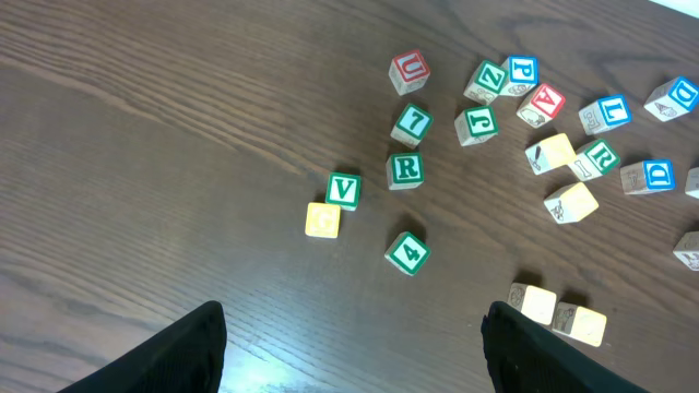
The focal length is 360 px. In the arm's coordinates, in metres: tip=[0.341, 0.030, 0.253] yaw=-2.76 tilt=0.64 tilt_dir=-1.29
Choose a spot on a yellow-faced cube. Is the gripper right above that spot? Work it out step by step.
Yellow-faced cube: pixel (323, 213)
Where the gripper would land: (329, 278)
Error right in the picture ~ -0.007 m
Error up in the picture ~ 0.060 m
Picture right, in the arm's axes = (cos(yaw), sin(yaw)) = (cos(-2.76), sin(-2.76)) = (-0.928, -0.372)
Picture up, in the arm's axes = (-sin(yaw), cos(yaw)) = (0.372, -0.928)
Move = error right * picture right + error up * picture up = -0.007 * (-0.928, -0.372) + 0.060 * (0.372, -0.928) = (0.029, -0.053) m
Goal = tip + move = (0.341, 0.030) + (0.029, -0.053) = (0.370, -0.023) m
Length of the move = sqrt(0.029**2 + (-0.053)**2) = 0.060 m
Lined up (within 0.02 m)? 0.060 >= 0.02, so no
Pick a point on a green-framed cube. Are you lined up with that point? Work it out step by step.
Green-framed cube: pixel (343, 183)
Where the gripper would land: (329, 278)
Error right in the picture ~ 0.011 m
Error up in the picture ~ 0.088 m
Picture right, in the arm's axes = (cos(yaw), sin(yaw)) = (cos(-2.76), sin(-2.76)) = (-0.928, -0.372)
Picture up, in the arm's axes = (-sin(yaw), cos(yaw)) = (0.372, -0.928)
Move = error right * picture right + error up * picture up = 0.011 * (-0.928, -0.372) + 0.088 * (0.372, -0.928) = (0.023, -0.086) m
Goal = tip + move = (0.341, 0.030) + (0.023, -0.086) = (0.364, -0.056) m
Length of the move = sqrt(0.023**2 + (-0.086)**2) = 0.089 m
Lined up (within 0.02 m)? 0.089 >= 0.02, so no
